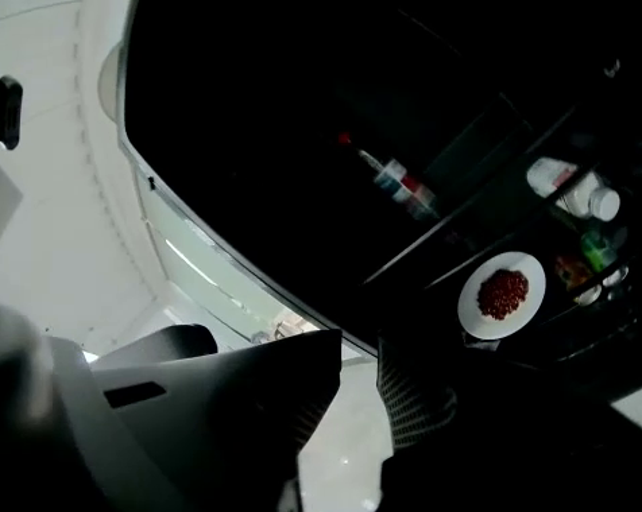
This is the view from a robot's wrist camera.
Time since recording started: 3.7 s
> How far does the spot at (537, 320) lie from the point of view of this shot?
270 mm
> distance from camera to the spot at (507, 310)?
213 mm
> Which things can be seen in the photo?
Gripper jaws, a clear bottle, a white bottle, a white dish of reddish-brown food, a green item
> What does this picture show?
A robot gripper is in front of a dark, open compartment, possibly a fridge, holding bottles and a white dish of small reddish-brown items.
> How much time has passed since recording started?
3.7 s
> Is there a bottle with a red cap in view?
Yes, there is.
